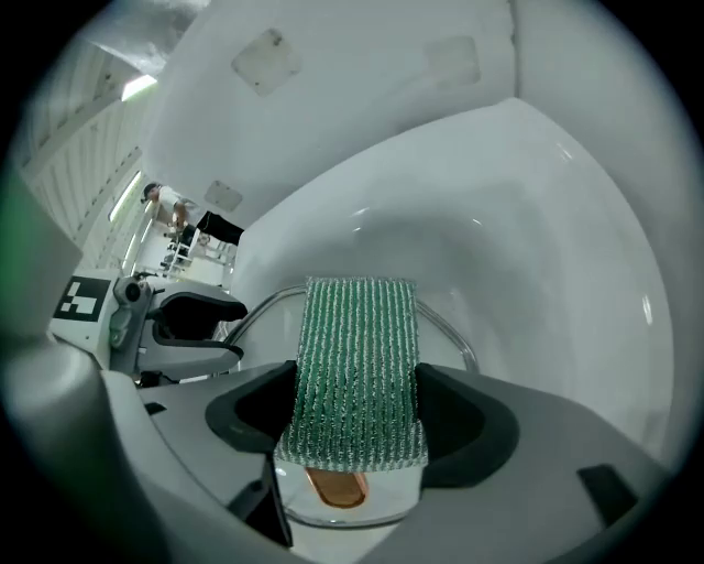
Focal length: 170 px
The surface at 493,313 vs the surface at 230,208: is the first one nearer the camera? yep
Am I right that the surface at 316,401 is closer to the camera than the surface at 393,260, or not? yep
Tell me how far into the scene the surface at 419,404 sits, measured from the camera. Looks like 7.2 centimeters.
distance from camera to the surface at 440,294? Roughly 16.7 centimeters from the viewpoint.
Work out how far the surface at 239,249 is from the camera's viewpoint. 22.4 centimeters, roughly.
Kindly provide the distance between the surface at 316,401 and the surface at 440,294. Around 15.4 centimeters, point to point.
